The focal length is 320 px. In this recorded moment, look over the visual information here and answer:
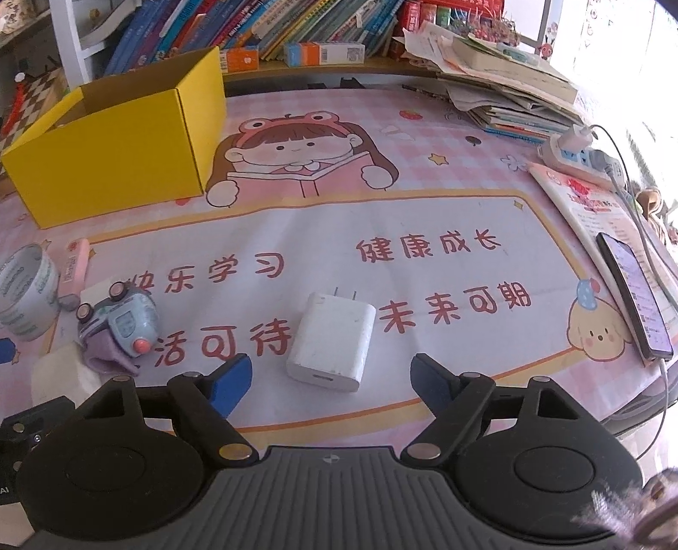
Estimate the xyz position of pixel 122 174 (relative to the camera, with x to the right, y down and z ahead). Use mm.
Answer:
(-211, -101, 252)

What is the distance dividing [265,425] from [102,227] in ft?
0.883

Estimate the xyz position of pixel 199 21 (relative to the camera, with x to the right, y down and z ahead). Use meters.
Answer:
(-0.255, -0.480, 0.416)

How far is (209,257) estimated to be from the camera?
0.815ft

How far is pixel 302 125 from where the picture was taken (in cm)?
40.4

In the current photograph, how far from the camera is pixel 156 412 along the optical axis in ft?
0.250

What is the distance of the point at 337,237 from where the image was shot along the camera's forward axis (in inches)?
10.58

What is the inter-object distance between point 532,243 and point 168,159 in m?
0.364

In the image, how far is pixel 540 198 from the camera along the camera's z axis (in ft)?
1.099

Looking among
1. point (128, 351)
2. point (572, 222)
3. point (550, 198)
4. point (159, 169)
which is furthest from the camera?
point (550, 198)

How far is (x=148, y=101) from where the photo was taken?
0.674 feet

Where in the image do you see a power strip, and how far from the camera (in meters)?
[576,156], 0.363 meters

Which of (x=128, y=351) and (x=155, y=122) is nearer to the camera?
(x=128, y=351)

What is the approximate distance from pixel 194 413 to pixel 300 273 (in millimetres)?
178

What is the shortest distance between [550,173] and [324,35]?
47.5 cm

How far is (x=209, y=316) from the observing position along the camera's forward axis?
8.42 inches

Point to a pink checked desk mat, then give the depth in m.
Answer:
[426, 139], 0.397 m

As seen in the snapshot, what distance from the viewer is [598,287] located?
25.2 cm
